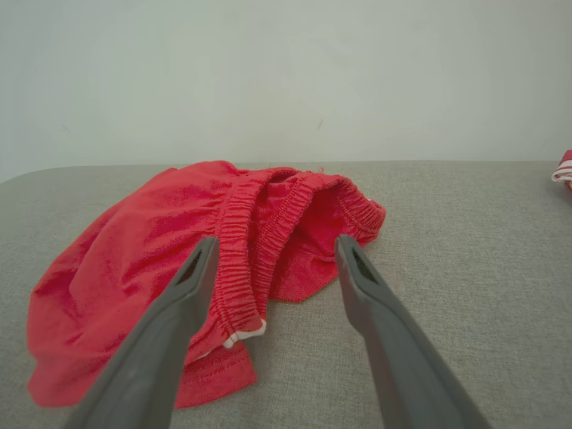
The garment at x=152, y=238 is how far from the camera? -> 163 millimeters.
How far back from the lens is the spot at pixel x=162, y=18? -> 494 millimeters.
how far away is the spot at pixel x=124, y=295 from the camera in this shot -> 157 millimeters.
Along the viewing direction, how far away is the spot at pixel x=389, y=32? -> 433 millimeters.
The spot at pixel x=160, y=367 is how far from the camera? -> 62 millimeters.
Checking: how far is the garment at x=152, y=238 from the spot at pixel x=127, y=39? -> 523 millimeters.
